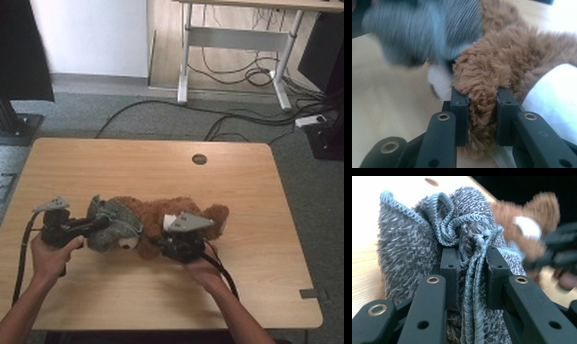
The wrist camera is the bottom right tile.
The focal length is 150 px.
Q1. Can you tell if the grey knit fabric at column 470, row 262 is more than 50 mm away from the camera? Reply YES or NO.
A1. YES.

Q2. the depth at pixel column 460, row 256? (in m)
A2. It's roughly 0.104 m from the lens.

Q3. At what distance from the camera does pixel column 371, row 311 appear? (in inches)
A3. The camera is 2.3 in from pixel column 371, row 311.

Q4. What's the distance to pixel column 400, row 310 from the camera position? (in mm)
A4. 68 mm, roughly.

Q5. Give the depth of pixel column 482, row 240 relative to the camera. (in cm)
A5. 9.8 cm.

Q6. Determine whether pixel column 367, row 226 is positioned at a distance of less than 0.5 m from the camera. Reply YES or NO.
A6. YES.

